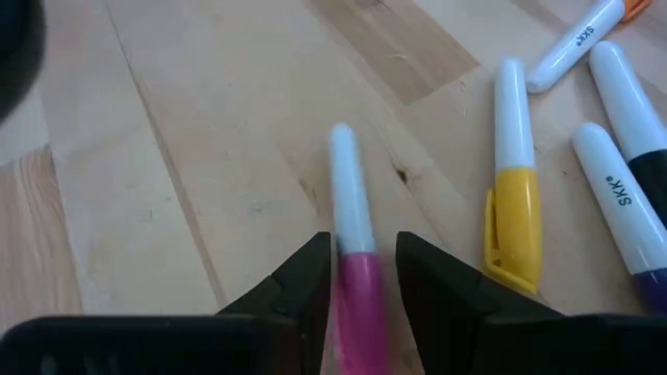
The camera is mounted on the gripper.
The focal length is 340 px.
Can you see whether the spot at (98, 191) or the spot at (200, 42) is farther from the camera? I think the spot at (200, 42).
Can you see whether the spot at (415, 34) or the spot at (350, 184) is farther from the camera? I think the spot at (415, 34).
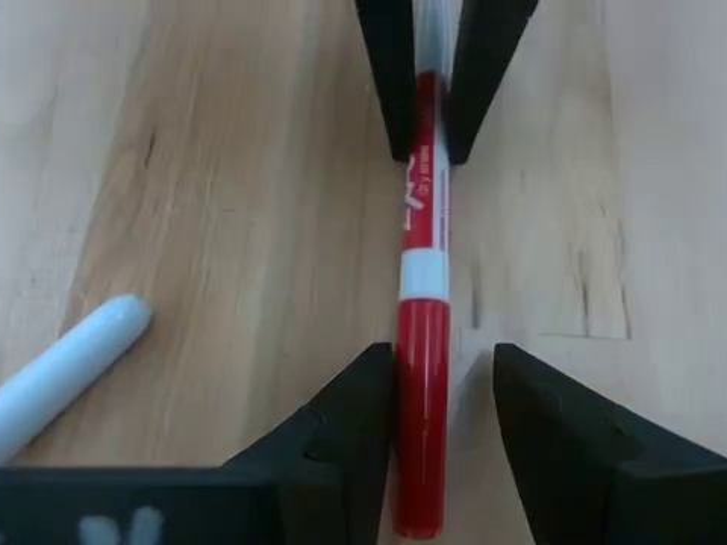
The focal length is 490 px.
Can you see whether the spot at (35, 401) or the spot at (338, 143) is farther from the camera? I think the spot at (338, 143).
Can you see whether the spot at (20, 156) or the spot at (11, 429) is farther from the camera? I think the spot at (20, 156).
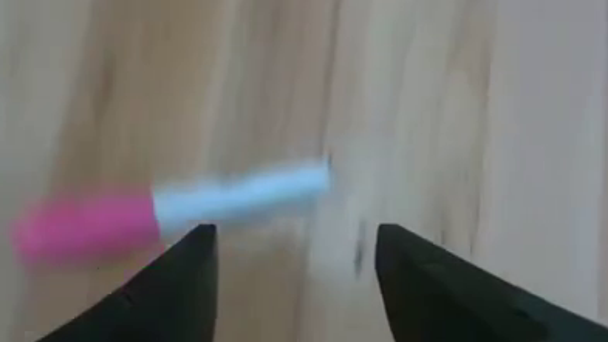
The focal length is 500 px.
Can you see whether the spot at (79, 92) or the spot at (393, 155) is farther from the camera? I think the spot at (393, 155).
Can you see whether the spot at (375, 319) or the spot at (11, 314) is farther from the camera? I think the spot at (375, 319).
